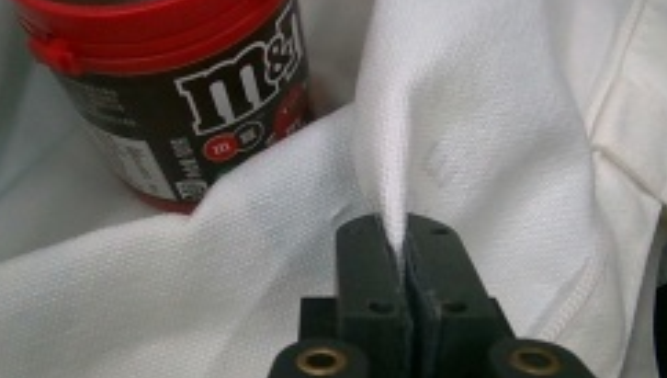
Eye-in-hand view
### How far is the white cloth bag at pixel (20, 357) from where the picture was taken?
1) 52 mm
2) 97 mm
2)

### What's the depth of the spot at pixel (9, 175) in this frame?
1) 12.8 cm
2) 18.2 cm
2)

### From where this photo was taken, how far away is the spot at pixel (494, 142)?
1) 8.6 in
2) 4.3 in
2)

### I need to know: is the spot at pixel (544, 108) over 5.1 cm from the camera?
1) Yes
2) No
1)

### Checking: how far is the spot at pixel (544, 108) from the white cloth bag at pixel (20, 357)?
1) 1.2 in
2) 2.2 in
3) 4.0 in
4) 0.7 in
3)

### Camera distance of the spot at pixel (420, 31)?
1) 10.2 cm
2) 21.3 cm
1)

